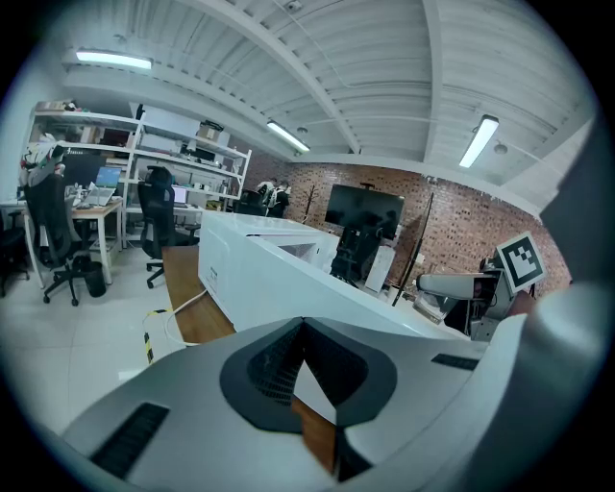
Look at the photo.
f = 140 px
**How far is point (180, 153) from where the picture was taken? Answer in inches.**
74.8 in.

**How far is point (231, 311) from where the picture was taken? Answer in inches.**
12.0 in.

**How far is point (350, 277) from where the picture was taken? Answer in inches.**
74.7 in.

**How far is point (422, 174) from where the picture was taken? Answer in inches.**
88.6 in.

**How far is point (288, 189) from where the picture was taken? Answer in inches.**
163.1 in.

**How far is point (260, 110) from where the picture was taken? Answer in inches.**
90.0 in.

